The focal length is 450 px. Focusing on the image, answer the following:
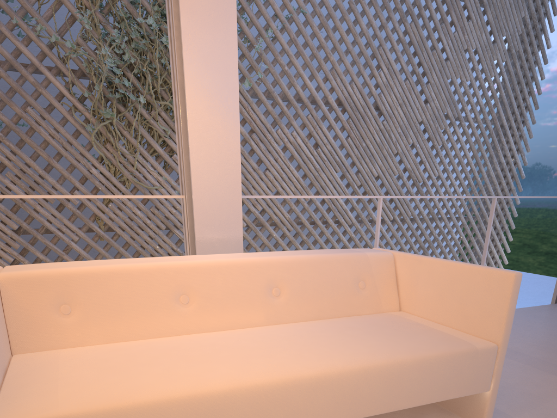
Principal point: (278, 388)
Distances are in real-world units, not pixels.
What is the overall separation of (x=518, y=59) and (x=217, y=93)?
396 centimetres

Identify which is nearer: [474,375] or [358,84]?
[474,375]

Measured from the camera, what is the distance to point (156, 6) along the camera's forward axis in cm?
236

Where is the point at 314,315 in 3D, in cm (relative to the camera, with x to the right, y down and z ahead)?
(9, -18, 111)

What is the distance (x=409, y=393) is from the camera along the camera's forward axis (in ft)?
2.89

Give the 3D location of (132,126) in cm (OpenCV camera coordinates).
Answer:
(-80, -144, 246)

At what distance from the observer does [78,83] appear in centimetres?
231

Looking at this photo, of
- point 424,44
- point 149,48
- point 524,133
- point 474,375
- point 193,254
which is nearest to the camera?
point 474,375

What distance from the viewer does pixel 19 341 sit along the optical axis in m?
0.87

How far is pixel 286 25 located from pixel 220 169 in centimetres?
214

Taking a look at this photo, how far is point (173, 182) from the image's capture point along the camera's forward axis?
2.71 m

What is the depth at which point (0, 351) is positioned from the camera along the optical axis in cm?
78

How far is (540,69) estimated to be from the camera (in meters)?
3.86

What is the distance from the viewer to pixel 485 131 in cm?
379

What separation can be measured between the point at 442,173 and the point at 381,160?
672 millimetres

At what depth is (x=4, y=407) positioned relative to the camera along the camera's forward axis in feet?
2.12

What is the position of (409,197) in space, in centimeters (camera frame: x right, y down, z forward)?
(49, -72, 168)

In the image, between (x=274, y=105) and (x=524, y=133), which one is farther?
(x=524, y=133)

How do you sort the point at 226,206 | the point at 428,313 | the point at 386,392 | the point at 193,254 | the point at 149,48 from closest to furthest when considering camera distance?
the point at 386,392
the point at 428,313
the point at 226,206
the point at 193,254
the point at 149,48

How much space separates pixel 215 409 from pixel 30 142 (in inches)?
92.8

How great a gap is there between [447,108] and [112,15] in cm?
249

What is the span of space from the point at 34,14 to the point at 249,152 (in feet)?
4.21

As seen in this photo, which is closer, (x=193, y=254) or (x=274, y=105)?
(x=193, y=254)
